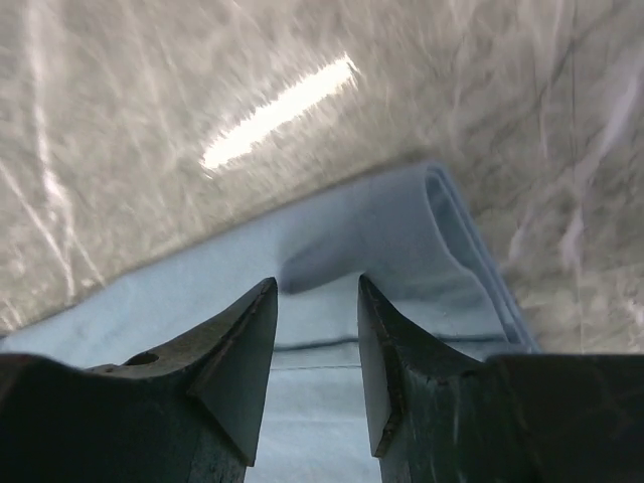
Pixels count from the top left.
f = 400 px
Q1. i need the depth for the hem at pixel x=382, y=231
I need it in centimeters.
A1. The camera is 13.8 centimetres from the hem at pixel x=382, y=231.

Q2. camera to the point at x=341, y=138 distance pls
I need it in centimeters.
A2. 13.0 centimetres or so.

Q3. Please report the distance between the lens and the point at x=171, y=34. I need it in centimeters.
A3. Estimated at 13.1 centimetres.

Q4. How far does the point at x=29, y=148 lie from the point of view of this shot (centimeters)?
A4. I'd estimate 17.8 centimetres.

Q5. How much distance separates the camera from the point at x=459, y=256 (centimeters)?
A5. Roughly 13.5 centimetres from the viewpoint.

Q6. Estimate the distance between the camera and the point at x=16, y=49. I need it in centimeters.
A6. The camera is 15.4 centimetres from the point at x=16, y=49.

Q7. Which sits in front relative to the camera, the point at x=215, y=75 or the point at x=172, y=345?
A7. The point at x=172, y=345.

